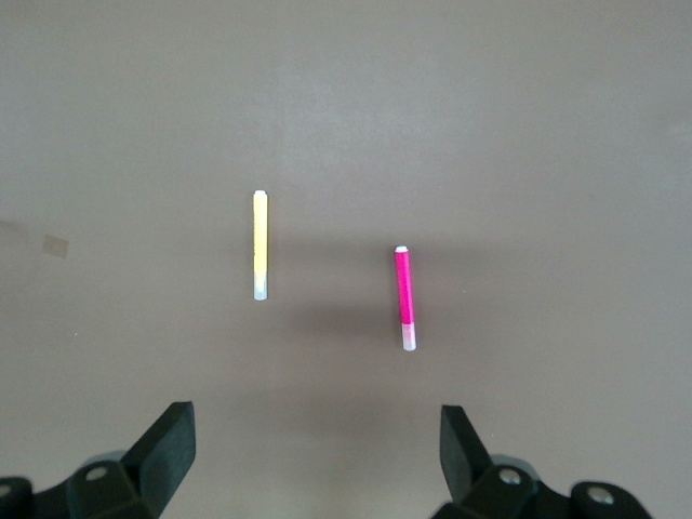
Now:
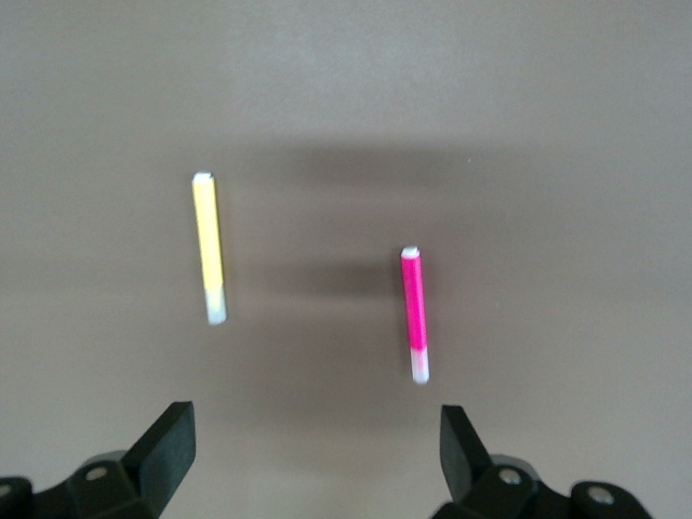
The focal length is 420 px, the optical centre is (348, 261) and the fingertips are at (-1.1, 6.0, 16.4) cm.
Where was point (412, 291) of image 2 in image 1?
[403, 279]
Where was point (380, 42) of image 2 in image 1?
[382, 110]
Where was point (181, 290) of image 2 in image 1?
[236, 274]
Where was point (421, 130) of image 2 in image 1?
[408, 166]
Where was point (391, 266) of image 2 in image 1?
[388, 259]
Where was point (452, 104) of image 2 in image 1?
[429, 149]
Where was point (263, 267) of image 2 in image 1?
[296, 260]
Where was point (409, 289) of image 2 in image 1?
[400, 277]
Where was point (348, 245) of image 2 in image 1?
[357, 244]
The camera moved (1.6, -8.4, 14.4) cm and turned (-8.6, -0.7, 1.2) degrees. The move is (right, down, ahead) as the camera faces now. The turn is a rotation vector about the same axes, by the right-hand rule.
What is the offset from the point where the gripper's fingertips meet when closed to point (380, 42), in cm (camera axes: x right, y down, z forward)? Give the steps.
Same point in image 1: (382, 110)
Lens distortion: small
Corrected for the turn = (382, 110) rotated by (8.6, 0.7, -1.2) degrees = (386, 33)
Shift in y = 33 - 42 = -9 px, too small to triangulate
Estimated depth ~ 30.3 cm
Right of the camera = (x - centre x) * depth / focal length = (380 - 348) * 30.3 / 420 = 2.3 cm
Down from the camera = (y - centre y) * depth / focal length = (42 - 261) * 30.3 / 420 = -15.8 cm
From the fingertips = (right, down, depth) - fingertips = (2.3, -15.8, 30.3) - (-1.1, 6.0, 16.4) = (3.4, -21.8, 13.9) cm
Between the fingers? no
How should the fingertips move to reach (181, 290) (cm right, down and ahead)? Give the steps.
Same point in image 1: (236, 274)
Lens distortion: small
Corrected for the turn = (236, 274) rotated by (8.6, 0.7, -1.2) degrees = (240, 213)
Shift in y = 213 - 290 = -77 px
Pixels from centre = 213 - 261 = -48 px
Depth = (focal length * move down - pixels from centre * move ahead) / shift = (420 * (-8.4) - (-48) * 14.4) / (-77) = (-3528 - (-691.2)) / (-77) = -2836.8 / (-77) = 36.8 cm
Right of the camera = (x - centre x) * depth / focal length = (181 - 348) * 36.8 / 420 = -14.6 cm
Down from the camera = (y - centre y) * depth / focal length = (290 - 261) * 36.8 / 420 = 2.5 cm
From the fingertips = (right, down, depth) - fingertips = (-14.6, 2.5, 36.8) - (-1.1, 6.0, 16.4) = (-13.5, -3.5, 20.4) cm
Between the fingers? no
